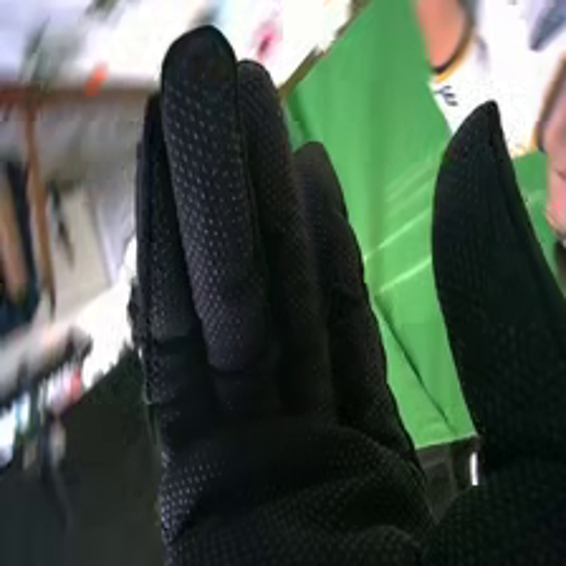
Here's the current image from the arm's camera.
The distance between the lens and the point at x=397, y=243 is 126cm.
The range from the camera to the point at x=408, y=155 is 119cm.
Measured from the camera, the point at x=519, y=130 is 74cm away.
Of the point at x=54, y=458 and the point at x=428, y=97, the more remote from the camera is the point at x=428, y=97.
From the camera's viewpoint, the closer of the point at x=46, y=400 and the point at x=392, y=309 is the point at x=46, y=400.
